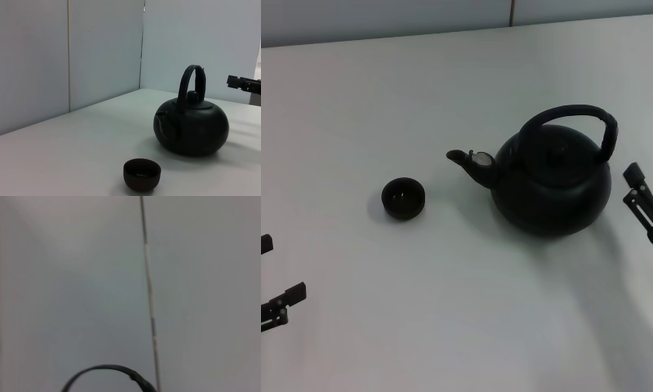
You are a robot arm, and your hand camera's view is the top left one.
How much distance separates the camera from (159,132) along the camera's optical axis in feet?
1.446

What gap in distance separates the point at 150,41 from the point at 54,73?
458mm

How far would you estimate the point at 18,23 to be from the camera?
488 mm

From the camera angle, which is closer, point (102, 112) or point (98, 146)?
point (98, 146)

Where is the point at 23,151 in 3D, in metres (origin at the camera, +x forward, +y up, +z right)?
(0.433, -0.091, -0.180)

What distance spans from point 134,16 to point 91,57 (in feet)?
0.866

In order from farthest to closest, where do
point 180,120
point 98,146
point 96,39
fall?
point 96,39 → point 98,146 → point 180,120

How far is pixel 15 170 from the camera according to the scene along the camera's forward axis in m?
0.375

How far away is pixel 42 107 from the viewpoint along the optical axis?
1.898 feet

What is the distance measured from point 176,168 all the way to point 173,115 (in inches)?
3.32

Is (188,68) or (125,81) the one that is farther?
(125,81)

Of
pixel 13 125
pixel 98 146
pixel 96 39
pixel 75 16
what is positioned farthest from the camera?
pixel 96 39

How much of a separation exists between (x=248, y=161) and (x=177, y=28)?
0.569 m

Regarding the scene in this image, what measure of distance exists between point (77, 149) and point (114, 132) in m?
0.106

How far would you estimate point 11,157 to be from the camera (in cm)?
41.4

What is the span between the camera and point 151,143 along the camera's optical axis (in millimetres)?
487

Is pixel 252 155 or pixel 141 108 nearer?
pixel 252 155

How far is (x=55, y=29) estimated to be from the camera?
56.9 cm

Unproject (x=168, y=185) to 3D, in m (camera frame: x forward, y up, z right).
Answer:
(0.351, -0.122, 0.057)

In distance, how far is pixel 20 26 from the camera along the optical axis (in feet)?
1.617

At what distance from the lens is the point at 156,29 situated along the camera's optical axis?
91.3 cm

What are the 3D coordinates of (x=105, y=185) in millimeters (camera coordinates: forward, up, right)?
(345, -120, -31)

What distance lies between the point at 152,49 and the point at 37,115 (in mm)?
521
